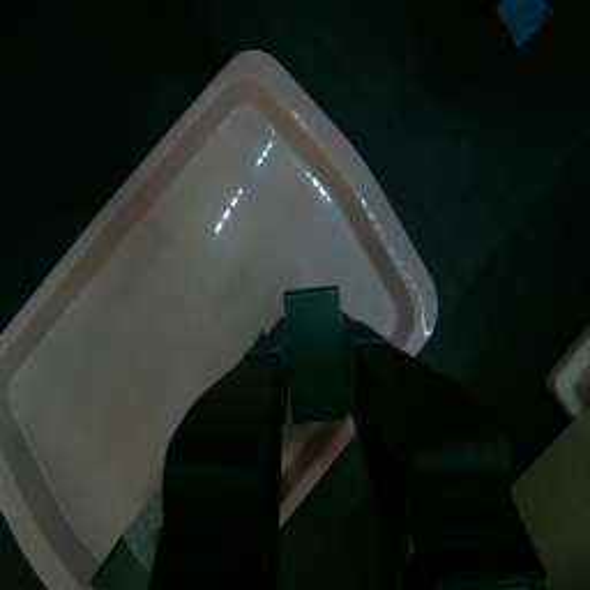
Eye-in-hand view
Let me check the distance from the flat pale pink plastic tray located at x=208, y=277 to point x=563, y=33. I need it in centimetres. Return JSON.
Answer:
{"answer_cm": 21.3}
the depth at point x=436, y=155 in centimetres? Return JSON.
Answer:
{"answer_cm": 19.0}
Estimate the distance from the camera to the flat pale pink plastic tray located at x=208, y=277. I need it in centimetres. Return JSON.
Answer:
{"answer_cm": 18.7}
Give me the depth of point x=40, y=420. I need it in centimetres. Return JSON.
Answer:
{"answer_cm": 18.4}
